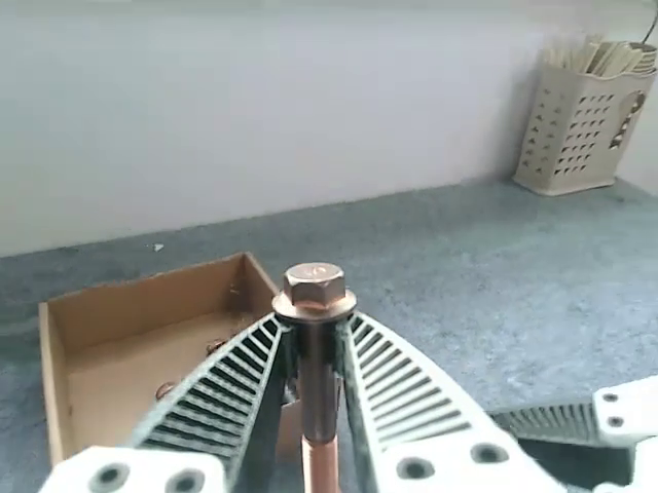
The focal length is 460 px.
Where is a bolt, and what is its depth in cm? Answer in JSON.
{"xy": [314, 285], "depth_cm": 11.1}
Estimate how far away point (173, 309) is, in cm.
37.2
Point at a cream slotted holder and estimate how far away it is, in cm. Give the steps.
Position in the image: (586, 113)
Endpoints: (567, 192), (597, 77)
Size in the image = sqrt((597 - 567)^2 + (192 - 77)^2) = 119 px
Actual size ≈ 15.6 cm
Distance from the camera = focal length * actual size / size in the image = 460 * 15.6 / 119 = 60.3 cm
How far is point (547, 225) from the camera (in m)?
0.572
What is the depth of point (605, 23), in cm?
58.0
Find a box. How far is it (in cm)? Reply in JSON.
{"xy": [119, 339], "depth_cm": 36.0}
